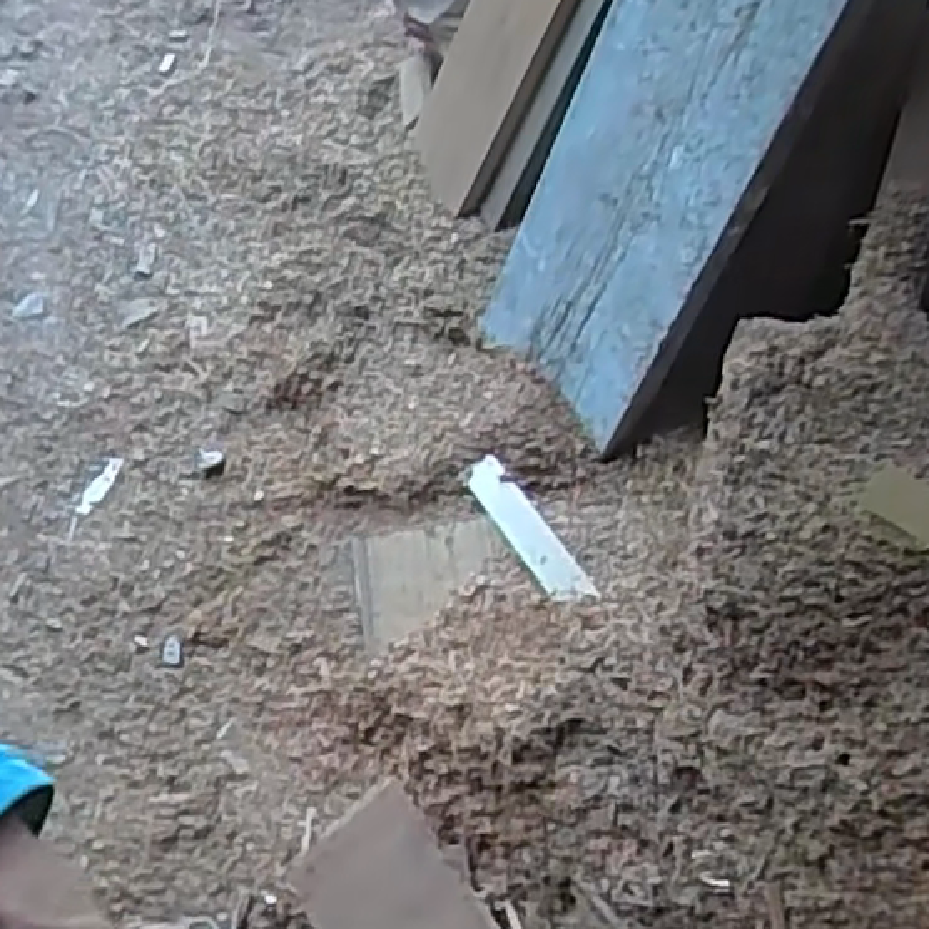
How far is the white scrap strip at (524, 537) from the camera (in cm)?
129.6
